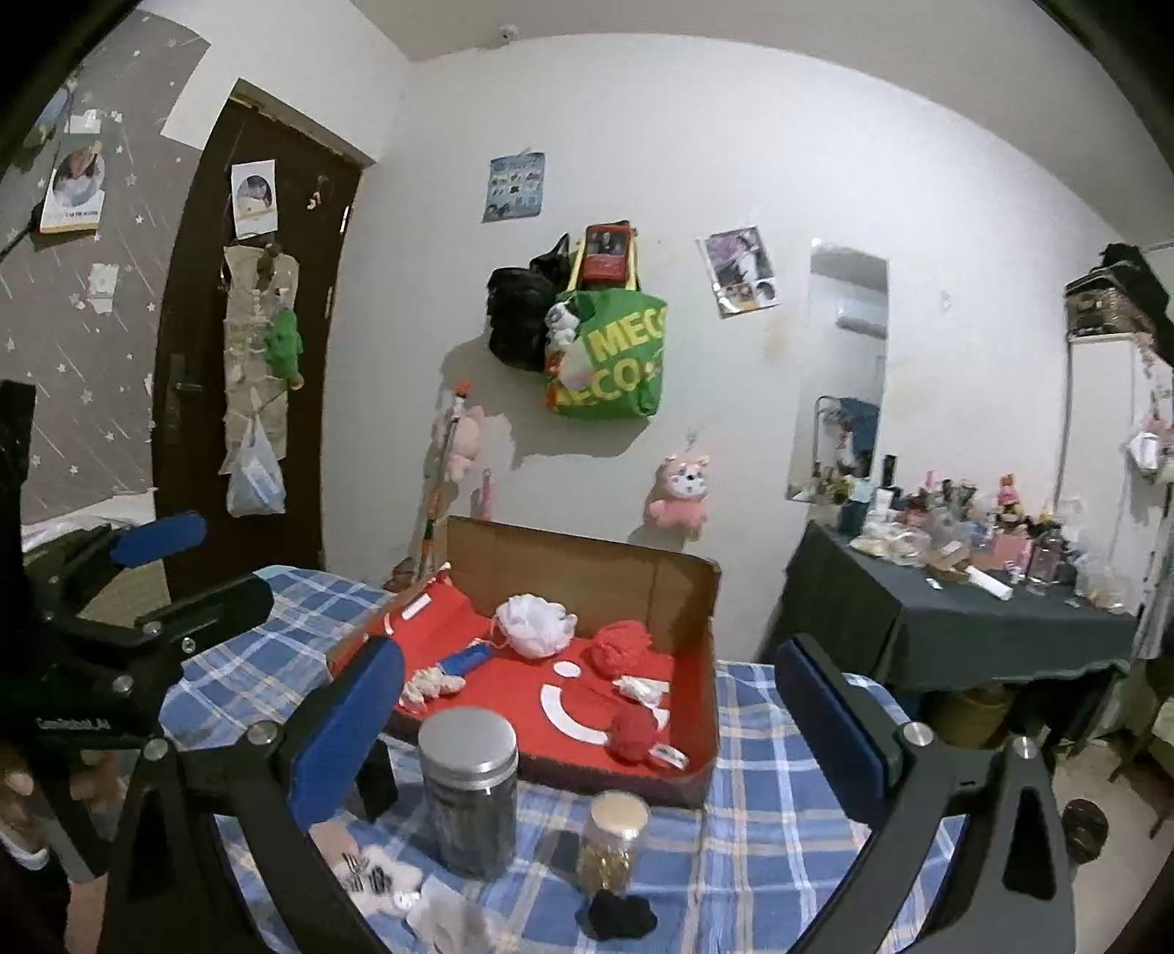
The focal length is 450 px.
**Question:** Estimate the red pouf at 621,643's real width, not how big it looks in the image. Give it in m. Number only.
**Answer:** 0.061

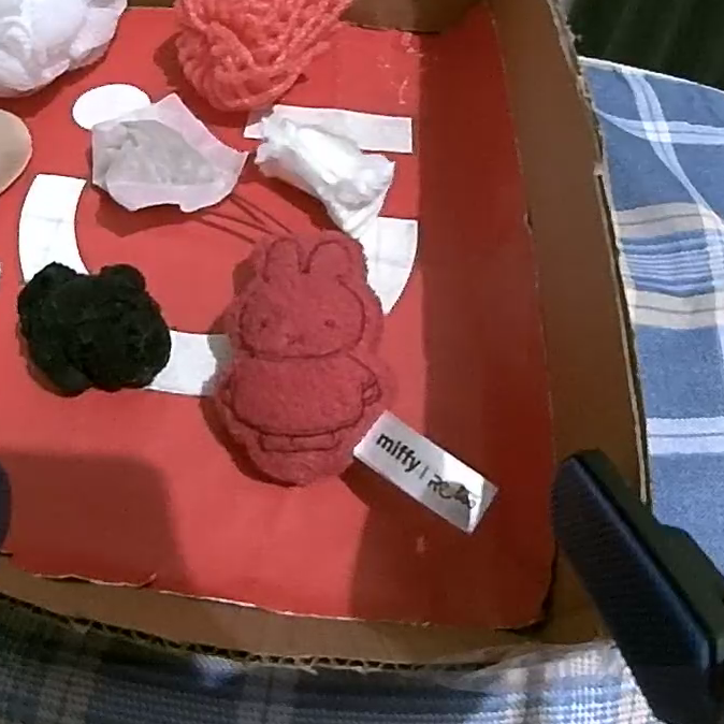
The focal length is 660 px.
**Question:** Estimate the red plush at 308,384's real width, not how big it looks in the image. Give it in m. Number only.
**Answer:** 0.039

